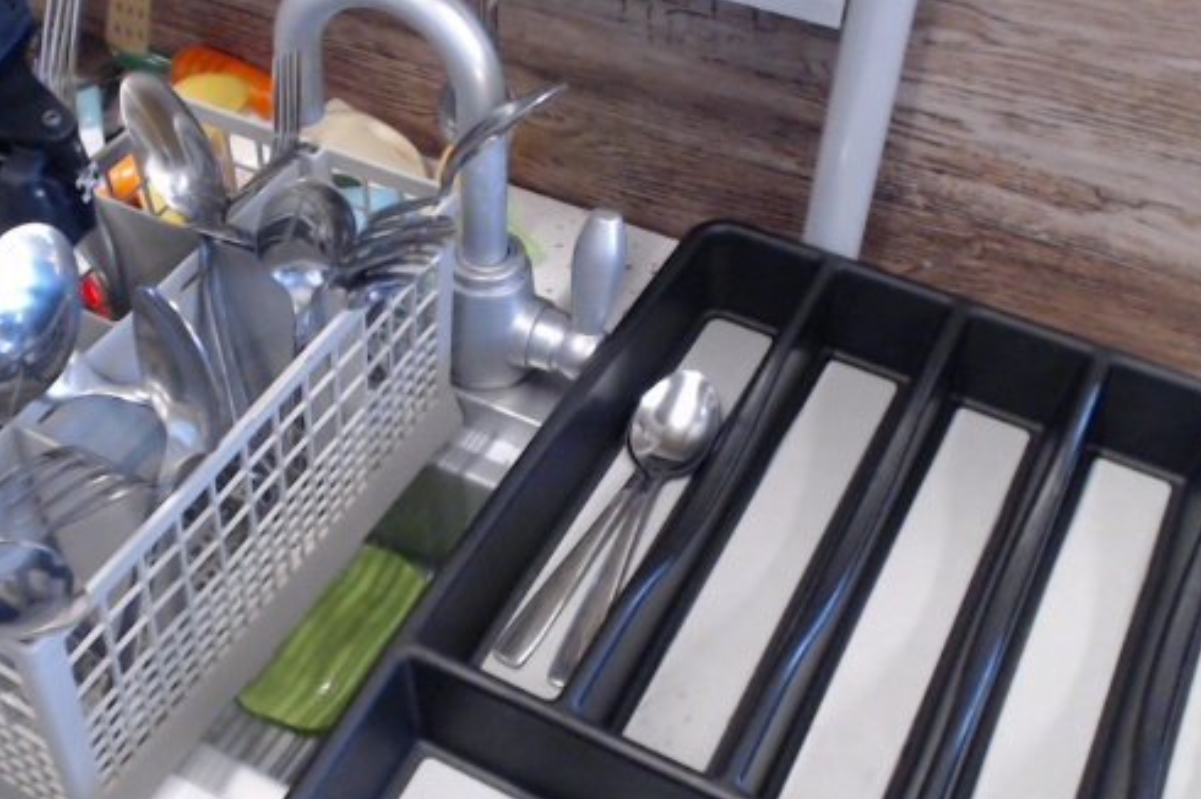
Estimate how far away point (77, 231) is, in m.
0.493
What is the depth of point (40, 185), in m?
0.453
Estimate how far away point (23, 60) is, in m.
0.453
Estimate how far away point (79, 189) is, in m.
0.452
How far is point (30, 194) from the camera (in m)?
0.452
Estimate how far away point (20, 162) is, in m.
0.449
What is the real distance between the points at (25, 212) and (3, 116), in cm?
3.2
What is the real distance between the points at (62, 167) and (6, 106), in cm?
2.4
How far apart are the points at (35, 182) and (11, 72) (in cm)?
3.4
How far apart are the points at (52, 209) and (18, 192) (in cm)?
1.4
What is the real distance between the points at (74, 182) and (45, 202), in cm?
1.5
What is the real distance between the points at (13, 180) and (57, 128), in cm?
2.5
